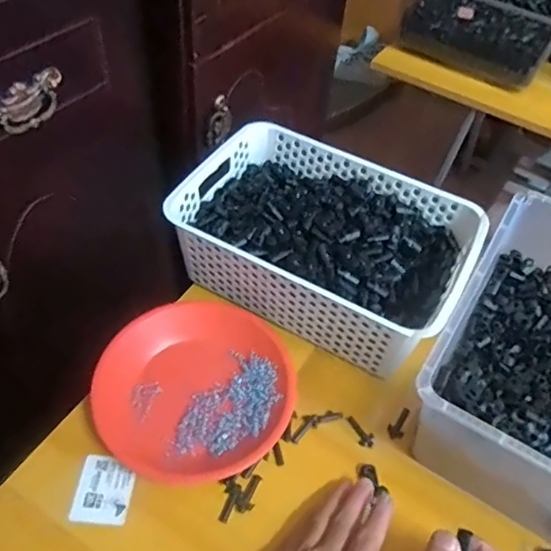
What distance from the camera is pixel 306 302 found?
0.540 m

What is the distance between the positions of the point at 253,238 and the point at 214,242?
0.061 metres

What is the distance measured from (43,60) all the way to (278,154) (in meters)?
0.289

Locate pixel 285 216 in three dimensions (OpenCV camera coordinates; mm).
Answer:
(11, -66, 612)

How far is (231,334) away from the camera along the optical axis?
58.0 centimetres

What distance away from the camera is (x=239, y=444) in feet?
1.680

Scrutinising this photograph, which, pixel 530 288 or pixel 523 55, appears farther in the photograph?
pixel 523 55

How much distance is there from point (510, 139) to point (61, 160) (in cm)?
142.7

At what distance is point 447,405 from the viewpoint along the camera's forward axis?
1.355 feet

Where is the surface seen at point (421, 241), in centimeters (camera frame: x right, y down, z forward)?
(16.6, -3.9, 61.7)

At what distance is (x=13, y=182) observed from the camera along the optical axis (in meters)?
0.707

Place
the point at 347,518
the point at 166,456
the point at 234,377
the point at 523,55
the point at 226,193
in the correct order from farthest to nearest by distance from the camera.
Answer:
the point at 523,55
the point at 226,193
the point at 234,377
the point at 166,456
the point at 347,518

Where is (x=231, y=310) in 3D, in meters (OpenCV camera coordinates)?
(-0.048, 0.038, 0.591)

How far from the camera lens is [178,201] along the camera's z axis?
57.6 centimetres

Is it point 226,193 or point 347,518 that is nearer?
point 347,518

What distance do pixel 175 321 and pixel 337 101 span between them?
1.470m

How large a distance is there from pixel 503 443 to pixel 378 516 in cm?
12.1

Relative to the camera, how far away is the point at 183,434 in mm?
518

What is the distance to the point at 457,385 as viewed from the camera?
51.5 centimetres

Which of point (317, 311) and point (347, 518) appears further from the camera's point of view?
point (317, 311)

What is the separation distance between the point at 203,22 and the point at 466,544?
1.880 feet

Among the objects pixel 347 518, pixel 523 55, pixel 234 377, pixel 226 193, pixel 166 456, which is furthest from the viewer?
pixel 523 55

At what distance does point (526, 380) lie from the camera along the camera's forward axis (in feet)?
1.826
